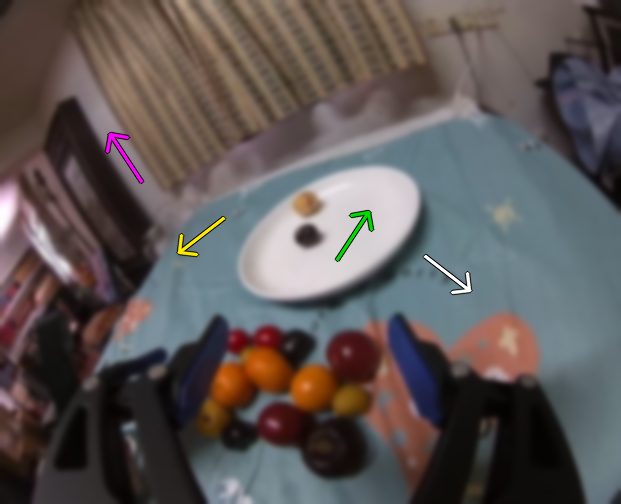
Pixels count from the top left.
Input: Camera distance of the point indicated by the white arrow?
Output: 19.0 centimeters.
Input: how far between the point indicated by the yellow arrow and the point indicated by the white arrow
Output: 62.4 centimeters.
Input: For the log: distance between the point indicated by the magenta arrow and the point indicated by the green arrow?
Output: 175.1 centimeters.
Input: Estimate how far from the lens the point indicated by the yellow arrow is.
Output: 60.2 centimeters.
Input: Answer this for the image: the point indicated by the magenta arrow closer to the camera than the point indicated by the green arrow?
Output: No.
